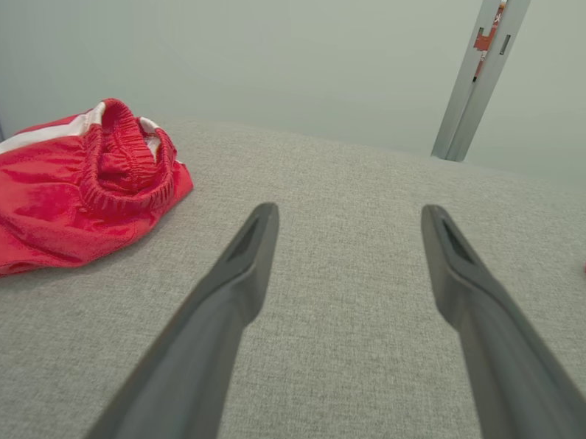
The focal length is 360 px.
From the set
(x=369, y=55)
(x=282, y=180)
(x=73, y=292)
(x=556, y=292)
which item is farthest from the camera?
(x=369, y=55)

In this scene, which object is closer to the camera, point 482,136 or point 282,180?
point 282,180

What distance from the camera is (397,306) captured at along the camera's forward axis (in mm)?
231

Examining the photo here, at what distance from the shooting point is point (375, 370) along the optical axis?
0.647 ft

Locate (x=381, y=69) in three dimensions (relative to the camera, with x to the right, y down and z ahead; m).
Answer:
(0.167, -0.286, 0.653)

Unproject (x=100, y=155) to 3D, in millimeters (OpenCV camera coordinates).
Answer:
(-133, -45, 264)

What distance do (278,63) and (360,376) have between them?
624 mm

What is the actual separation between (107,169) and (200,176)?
81mm

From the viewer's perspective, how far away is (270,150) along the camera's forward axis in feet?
1.275

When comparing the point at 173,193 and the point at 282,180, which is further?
the point at 282,180

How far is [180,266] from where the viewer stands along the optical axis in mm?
244

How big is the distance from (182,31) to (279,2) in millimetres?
193

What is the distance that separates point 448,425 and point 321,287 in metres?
0.104

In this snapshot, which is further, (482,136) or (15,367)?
(482,136)

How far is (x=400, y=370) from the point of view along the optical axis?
198 millimetres

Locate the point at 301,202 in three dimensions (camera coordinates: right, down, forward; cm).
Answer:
(0.7, -1.4, 30.9)

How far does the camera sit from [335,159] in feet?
1.279

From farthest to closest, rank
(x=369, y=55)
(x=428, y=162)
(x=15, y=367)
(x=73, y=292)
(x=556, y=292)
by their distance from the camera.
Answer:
1. (x=369, y=55)
2. (x=428, y=162)
3. (x=556, y=292)
4. (x=73, y=292)
5. (x=15, y=367)

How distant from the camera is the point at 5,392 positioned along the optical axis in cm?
18.2

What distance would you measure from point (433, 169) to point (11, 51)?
861 mm

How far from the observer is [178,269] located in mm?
242

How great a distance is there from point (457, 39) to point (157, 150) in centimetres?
56.5

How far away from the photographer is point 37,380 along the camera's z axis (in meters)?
0.186
